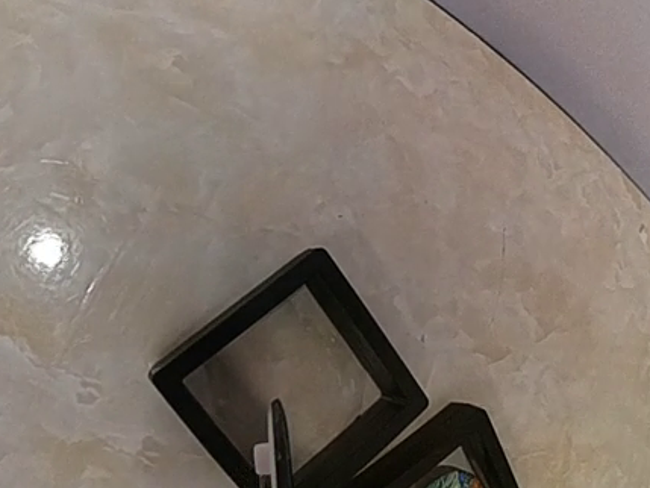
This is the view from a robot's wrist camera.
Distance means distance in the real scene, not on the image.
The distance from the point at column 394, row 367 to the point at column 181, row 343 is 7.3 cm.
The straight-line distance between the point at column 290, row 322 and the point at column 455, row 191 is 9.2 cm.
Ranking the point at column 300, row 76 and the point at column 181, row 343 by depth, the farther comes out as the point at column 300, row 76.
